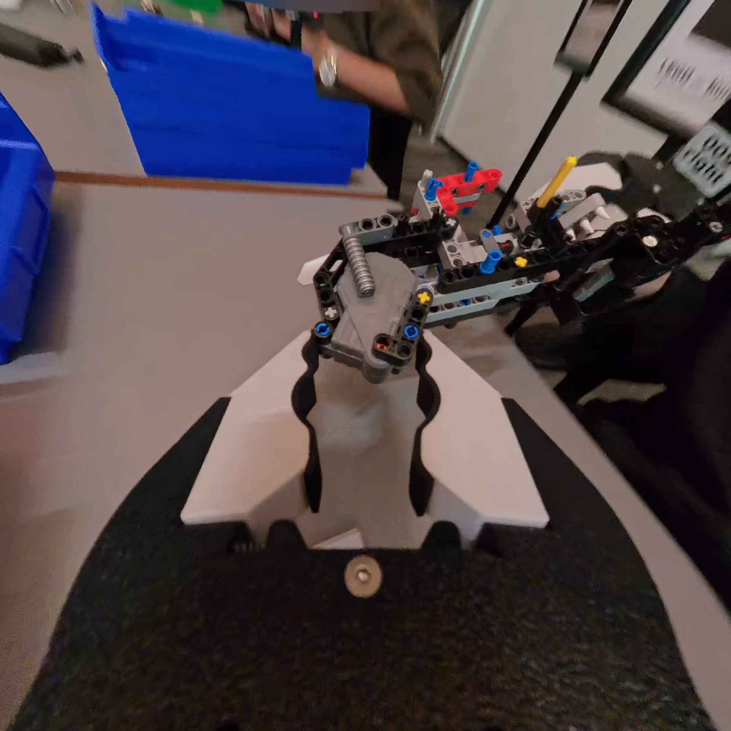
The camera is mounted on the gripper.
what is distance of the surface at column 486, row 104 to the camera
Around 274.2 centimetres

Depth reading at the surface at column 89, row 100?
Around 43.3 centimetres

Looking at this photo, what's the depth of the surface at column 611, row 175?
Around 21.3 centimetres

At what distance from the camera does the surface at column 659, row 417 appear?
Around 31.2 centimetres

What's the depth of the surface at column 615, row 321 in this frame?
Around 34.7 centimetres

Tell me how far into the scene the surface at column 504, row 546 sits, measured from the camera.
Around 5.8 centimetres

